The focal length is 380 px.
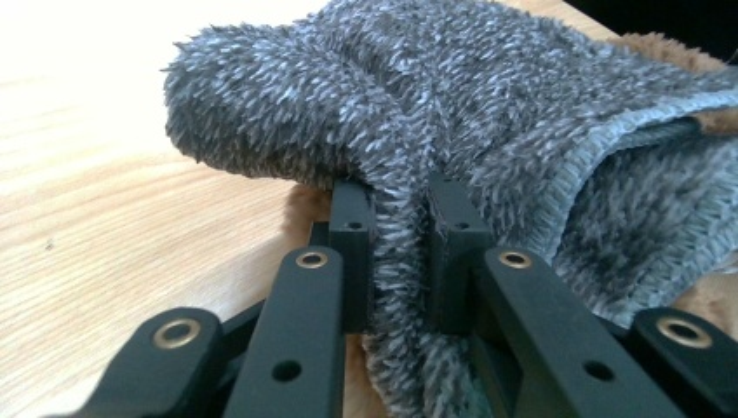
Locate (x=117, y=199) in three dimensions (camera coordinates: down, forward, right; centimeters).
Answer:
(-0.5, 20.0, -13.4)

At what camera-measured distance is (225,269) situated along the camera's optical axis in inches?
7.46

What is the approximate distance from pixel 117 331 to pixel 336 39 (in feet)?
0.500

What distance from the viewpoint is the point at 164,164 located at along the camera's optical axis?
21.9 cm

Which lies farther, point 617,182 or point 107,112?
point 107,112

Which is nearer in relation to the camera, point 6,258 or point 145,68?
point 6,258

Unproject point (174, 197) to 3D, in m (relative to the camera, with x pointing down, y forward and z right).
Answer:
(-0.006, 0.207, -0.107)

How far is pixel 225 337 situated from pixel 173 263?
0.140 metres

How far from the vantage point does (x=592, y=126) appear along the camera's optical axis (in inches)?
3.81

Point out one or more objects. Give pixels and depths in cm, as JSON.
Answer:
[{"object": "grey garment", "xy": [488, 114], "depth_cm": 12.4}]

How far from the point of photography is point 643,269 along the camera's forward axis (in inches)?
3.91

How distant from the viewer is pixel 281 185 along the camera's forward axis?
228mm

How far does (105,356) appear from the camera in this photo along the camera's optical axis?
0.514 feet

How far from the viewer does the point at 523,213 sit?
0.101 meters

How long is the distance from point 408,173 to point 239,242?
130mm

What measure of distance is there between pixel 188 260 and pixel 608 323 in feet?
0.589

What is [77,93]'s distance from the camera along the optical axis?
0.778 feet

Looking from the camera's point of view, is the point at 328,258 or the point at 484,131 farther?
the point at 484,131
